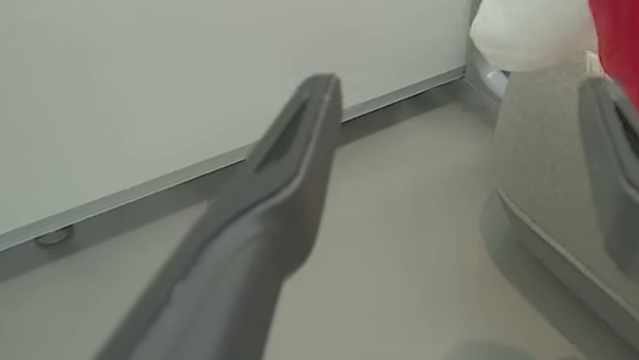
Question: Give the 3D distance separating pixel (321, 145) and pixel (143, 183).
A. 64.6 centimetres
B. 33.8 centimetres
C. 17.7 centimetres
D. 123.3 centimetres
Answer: A.

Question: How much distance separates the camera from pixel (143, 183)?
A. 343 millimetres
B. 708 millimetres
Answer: B.

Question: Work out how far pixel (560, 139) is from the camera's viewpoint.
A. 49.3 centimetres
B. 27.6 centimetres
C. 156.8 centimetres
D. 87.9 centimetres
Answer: A.

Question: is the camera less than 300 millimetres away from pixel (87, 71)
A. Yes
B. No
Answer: B.

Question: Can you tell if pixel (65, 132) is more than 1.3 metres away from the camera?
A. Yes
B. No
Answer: B.

